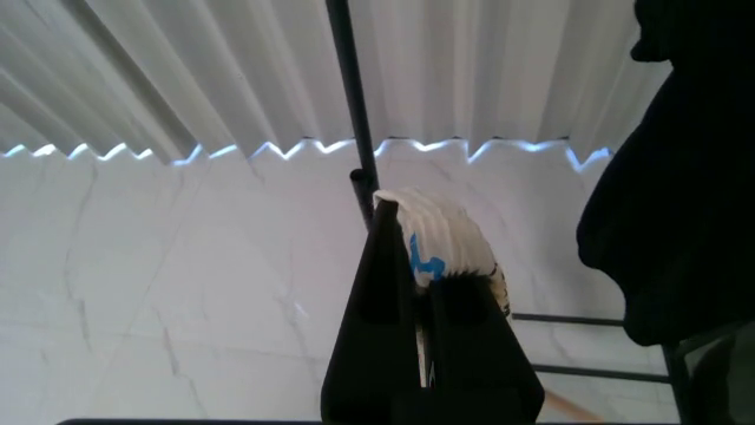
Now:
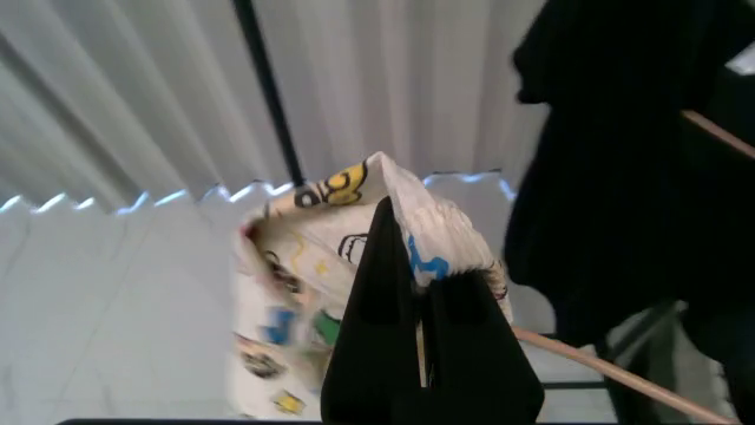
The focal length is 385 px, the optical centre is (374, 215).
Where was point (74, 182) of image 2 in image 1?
[135, 133]
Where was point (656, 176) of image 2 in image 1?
out of view
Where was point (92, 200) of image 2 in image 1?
[150, 150]
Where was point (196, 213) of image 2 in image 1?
[248, 167]
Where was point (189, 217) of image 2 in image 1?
[241, 172]
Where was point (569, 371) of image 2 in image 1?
[631, 361]
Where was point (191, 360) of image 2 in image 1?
[242, 312]
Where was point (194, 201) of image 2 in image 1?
[246, 156]
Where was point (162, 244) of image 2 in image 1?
[215, 198]
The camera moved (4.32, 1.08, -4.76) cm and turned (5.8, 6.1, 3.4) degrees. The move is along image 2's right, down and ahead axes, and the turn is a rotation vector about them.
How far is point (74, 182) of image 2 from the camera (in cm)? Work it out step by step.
In image 1: (135, 133)
Lens distortion: small
Corrected for the turn = (135, 133) rotated by (-5.8, -6.1, -3.4) degrees = (75, 185)
Shift in y = 185 - 182 = 3 px, too small to triangulate
Depth: about 161.5 cm
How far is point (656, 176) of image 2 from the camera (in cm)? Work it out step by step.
In image 1: out of view, so can't triangulate
Depth: about 48.9 cm
